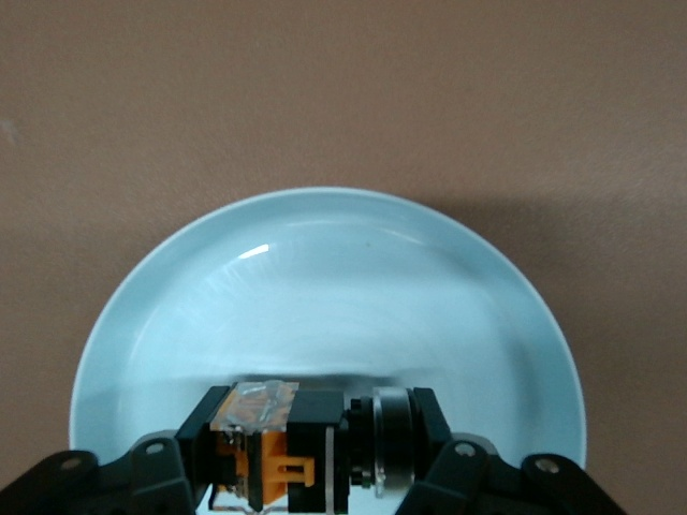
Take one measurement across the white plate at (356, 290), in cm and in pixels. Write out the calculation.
Physical size ≈ 16.6 cm
Edges: (96, 324), (556, 325)
Apparent size = sqrt((556 - 96)^2 + (325 - 324)^2) = 460 px
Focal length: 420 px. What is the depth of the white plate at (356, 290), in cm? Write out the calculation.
Depth = focal length * physical size / apparent size = 420 * 16.6 / 460 = 15.2 cm
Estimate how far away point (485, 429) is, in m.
0.162
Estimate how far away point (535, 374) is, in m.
0.156
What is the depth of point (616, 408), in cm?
16.9
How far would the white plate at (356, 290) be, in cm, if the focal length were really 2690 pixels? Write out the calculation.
Depth = focal length * physical size / apparent size = 2690 * 16.6 / 460 = 97.1 cm
